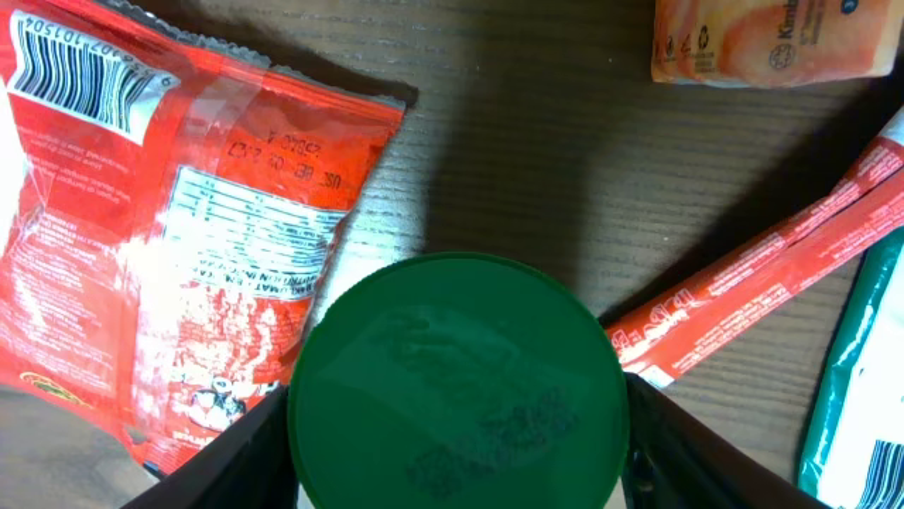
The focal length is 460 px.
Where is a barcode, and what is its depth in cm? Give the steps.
Location: (79, 77)
Edge pixels: (69, 114), (98, 40)
Size in the image = sqrt((98 - 69)^2 + (114 - 40)^2) = 79 px
Real size: about 2.1 cm
Distance from the camera = focal length * real size / size in the image = 460 * 2.1 / 79 = 12.2 cm
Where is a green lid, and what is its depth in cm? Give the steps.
Location: (459, 403)
Edge pixels: (293, 381), (623, 381)
Size in the image = 623 - 293 = 330 px
Real size: about 5.2 cm
Distance from the camera = focal length * real size / size in the image = 460 * 5.2 / 330 = 7.2 cm
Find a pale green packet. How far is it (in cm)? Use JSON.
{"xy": [852, 458], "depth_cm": 15.2}
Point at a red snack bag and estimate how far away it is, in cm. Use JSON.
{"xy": [192, 160], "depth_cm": 11.5}
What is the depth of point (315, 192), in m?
0.123
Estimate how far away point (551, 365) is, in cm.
7.3
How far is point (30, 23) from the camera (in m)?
0.116
